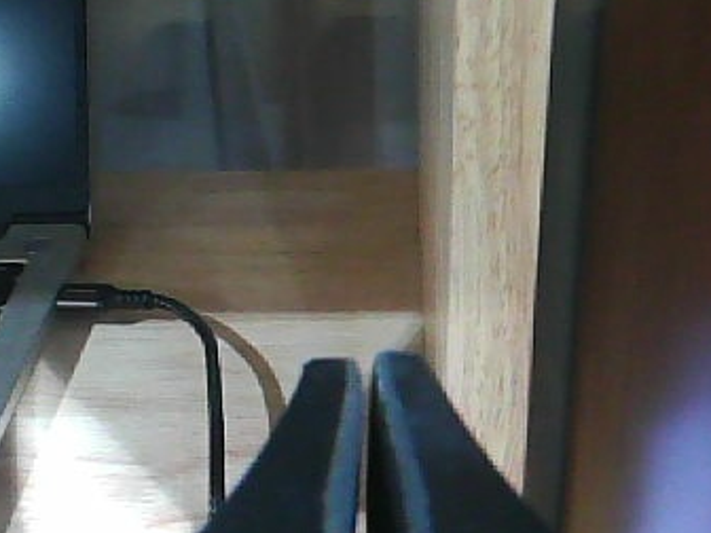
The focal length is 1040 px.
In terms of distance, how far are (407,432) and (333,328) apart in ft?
1.113

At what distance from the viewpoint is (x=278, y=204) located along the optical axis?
0.522 metres

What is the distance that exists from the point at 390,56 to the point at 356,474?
1.736ft

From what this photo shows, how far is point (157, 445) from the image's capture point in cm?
37.5

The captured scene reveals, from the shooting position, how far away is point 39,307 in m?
0.420

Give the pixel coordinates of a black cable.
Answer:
[214, 388]

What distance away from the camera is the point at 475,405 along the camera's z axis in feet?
0.884

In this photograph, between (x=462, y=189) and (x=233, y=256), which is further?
(x=233, y=256)

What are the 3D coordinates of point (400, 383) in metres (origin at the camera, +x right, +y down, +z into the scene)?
(0.004, 0.012, 0.105)

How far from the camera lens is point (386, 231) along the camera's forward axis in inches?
19.62

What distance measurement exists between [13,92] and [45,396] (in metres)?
0.155

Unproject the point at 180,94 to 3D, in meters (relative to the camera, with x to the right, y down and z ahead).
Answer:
(-0.101, -0.100, 0.598)

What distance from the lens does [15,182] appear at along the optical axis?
0.482 metres

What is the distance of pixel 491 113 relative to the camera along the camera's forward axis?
0.221m

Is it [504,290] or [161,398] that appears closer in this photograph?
[504,290]

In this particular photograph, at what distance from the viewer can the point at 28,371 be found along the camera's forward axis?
39.6 cm

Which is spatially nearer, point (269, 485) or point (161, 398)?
point (269, 485)

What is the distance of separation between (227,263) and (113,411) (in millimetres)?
104
